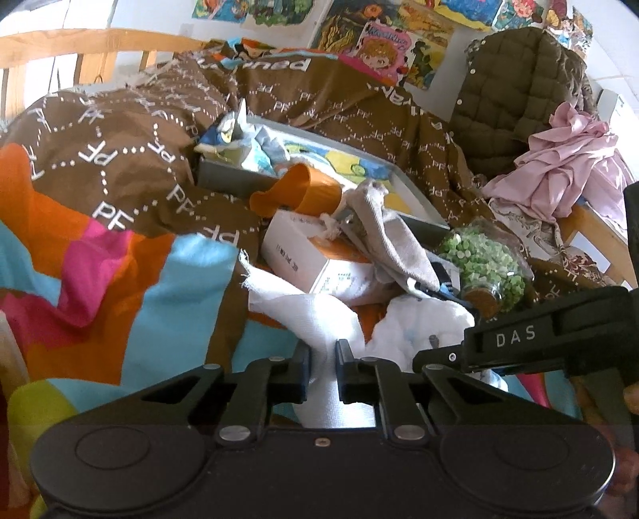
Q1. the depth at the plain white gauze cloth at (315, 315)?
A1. About 14.7 centimeters.

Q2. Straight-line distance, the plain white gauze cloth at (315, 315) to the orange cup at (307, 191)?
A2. Approximately 13.9 centimeters.

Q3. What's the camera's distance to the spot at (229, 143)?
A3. Roughly 31.5 centimeters from the viewpoint.

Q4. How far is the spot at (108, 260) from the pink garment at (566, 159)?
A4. Roughly 87.6 centimeters.

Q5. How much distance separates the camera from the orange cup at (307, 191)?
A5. The orange cup at (307, 191) sits about 25.1 centimeters away.

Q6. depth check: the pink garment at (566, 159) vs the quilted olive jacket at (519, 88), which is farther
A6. Looks like the quilted olive jacket.

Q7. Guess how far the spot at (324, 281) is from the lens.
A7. Close to 21.5 centimeters.

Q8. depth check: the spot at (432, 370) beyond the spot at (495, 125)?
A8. nope

